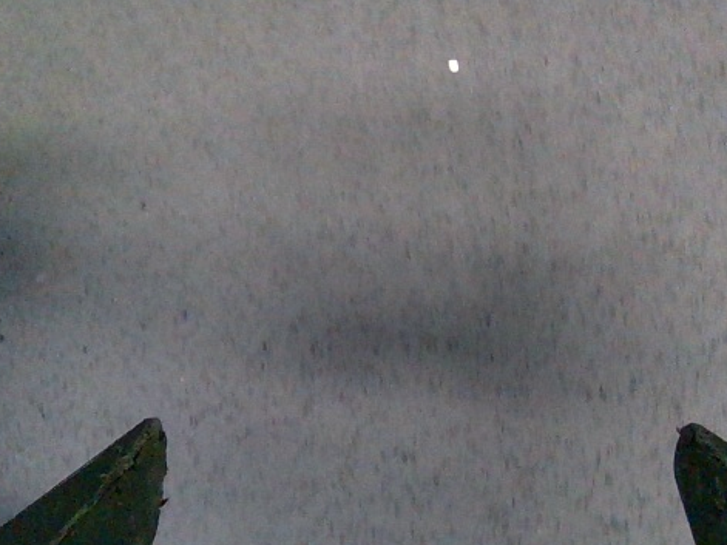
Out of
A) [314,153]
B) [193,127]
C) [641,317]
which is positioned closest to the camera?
[641,317]

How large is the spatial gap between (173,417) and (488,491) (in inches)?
5.66

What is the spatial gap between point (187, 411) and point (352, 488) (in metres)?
0.085

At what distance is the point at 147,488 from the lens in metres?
0.089

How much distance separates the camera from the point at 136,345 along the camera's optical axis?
0.978 ft

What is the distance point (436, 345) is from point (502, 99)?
13.0 centimetres

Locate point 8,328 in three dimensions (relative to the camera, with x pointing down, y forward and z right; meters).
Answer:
(0.029, 0.318, -0.184)

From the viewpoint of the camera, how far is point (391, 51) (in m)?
0.337

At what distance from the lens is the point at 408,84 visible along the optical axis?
0.326 meters

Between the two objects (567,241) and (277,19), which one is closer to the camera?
(567,241)

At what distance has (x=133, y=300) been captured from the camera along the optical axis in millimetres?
310

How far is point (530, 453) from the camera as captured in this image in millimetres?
244

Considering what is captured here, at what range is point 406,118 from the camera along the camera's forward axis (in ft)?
1.040

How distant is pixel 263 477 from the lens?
26.1cm

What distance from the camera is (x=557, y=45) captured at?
31.3 centimetres

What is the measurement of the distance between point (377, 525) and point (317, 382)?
0.217 ft

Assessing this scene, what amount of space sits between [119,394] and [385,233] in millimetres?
147

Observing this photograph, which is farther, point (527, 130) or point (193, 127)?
point (193, 127)

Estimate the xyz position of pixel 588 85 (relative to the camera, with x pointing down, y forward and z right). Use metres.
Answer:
(-0.090, 0.300, 0.109)

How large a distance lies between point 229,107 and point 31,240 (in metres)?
0.131

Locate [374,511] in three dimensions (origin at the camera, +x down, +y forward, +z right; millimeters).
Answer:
(98, 247, 4)

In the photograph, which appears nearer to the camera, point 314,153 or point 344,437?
point 344,437

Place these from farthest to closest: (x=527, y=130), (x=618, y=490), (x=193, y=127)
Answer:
1. (x=193, y=127)
2. (x=527, y=130)
3. (x=618, y=490)
